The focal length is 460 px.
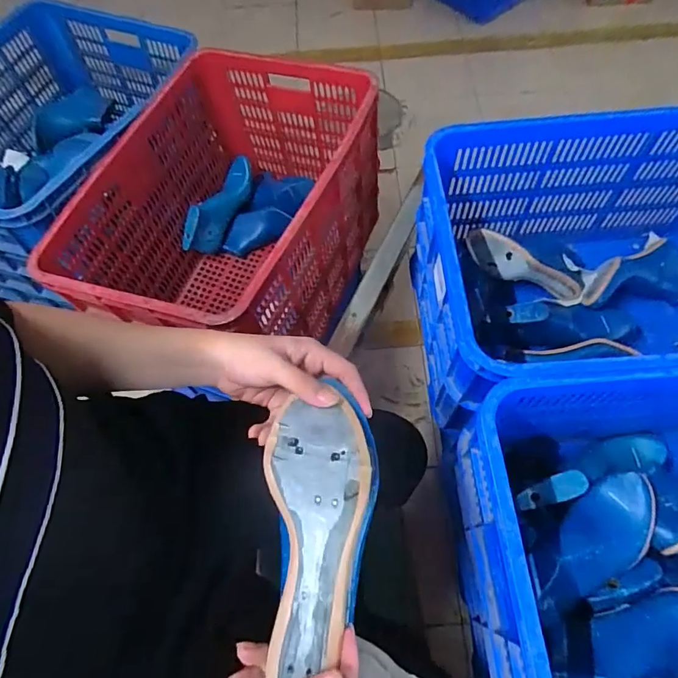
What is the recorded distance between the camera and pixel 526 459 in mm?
720

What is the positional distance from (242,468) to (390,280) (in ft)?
3.516

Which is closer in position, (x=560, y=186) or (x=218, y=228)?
(x=560, y=186)

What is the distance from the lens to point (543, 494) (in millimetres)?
667

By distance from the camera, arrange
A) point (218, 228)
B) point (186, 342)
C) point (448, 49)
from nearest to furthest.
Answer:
point (186, 342)
point (218, 228)
point (448, 49)

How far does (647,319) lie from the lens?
93.2 cm

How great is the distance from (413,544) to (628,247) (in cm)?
92.9

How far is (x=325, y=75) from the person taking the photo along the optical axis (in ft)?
3.192

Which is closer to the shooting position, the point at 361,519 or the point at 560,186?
the point at 361,519

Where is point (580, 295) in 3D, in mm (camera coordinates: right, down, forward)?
(469, -85, 892)

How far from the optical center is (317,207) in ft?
2.719

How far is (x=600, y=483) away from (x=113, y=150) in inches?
41.04

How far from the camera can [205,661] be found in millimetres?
500

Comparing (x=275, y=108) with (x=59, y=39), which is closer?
(x=275, y=108)

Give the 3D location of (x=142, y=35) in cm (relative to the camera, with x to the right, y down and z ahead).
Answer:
(-48.2, -74.6, 112.8)

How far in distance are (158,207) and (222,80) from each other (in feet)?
1.100

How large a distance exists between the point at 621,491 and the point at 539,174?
53.2cm

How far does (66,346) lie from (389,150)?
194.3 cm

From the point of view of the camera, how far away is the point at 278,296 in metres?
0.799

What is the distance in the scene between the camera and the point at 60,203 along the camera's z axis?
33.41 inches

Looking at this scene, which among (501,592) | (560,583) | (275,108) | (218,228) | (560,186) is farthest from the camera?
(218,228)

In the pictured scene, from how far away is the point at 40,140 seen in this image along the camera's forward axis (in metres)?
1.263

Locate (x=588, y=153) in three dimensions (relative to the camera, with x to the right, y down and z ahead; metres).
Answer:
(0.423, -0.314, 0.776)
